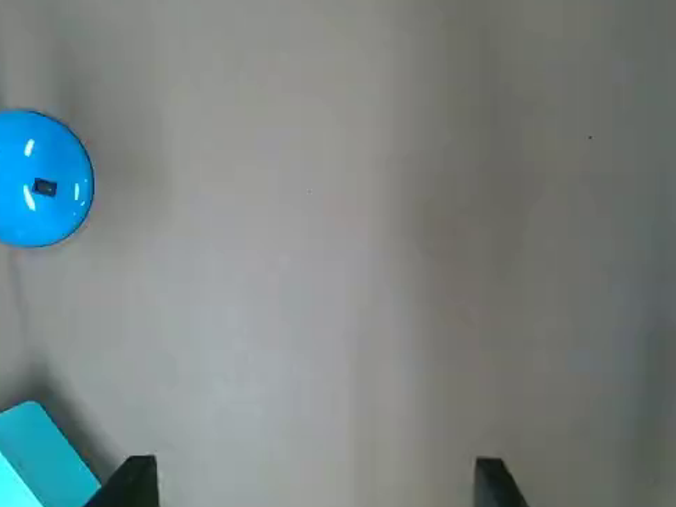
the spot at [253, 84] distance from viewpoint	574 mm.
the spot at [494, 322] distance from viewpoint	586 mm.
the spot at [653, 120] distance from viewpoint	569 mm.
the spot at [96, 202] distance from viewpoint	585 mm.
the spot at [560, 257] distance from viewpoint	580 mm.
